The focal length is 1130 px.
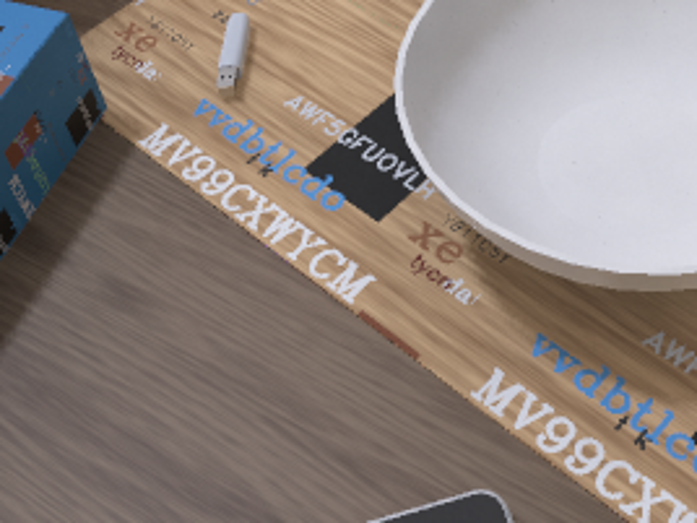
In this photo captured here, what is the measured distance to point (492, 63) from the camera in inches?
19.31

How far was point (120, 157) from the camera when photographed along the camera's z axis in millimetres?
517

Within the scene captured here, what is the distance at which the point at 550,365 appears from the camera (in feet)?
1.398

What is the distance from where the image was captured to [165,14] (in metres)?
0.568

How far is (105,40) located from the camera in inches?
22.12
